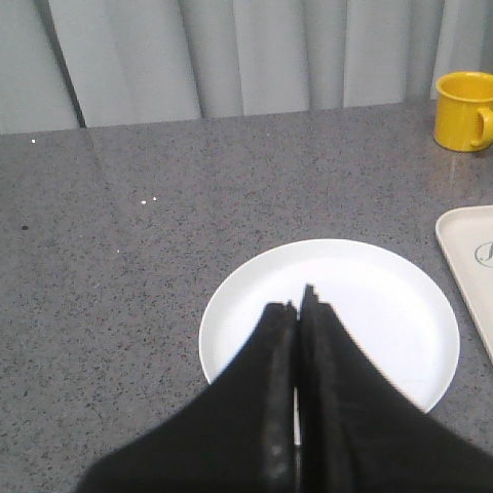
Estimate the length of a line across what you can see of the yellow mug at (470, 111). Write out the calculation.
True span ≈ 9.6 cm
Edge pixels: (468, 151), (473, 71)
Apparent span = sqrt((473 - 468)^2 + (151 - 71)^2) = 80 px
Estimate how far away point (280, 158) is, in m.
0.590
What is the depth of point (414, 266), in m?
0.409
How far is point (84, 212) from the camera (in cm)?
52.5
